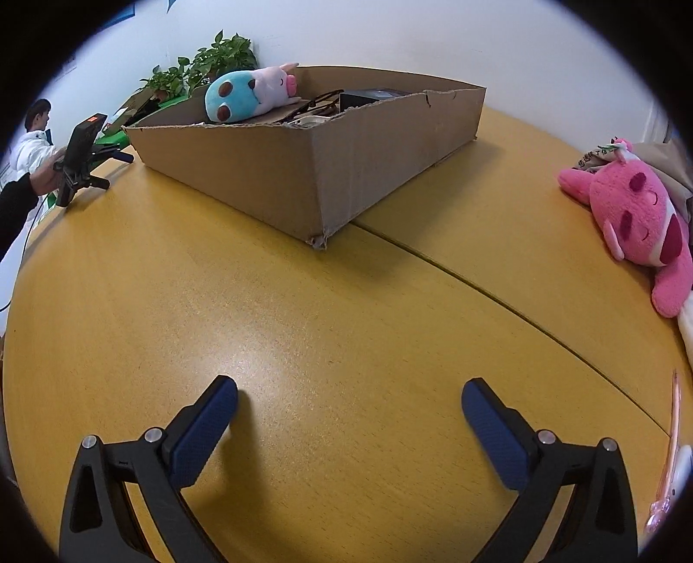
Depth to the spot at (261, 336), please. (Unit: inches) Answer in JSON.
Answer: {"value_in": 5.1}
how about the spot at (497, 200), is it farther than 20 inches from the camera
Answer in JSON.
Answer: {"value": false}
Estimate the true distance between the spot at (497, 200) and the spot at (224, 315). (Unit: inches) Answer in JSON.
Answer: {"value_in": 9.6}
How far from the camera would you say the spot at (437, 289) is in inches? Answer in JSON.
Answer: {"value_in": 5.8}
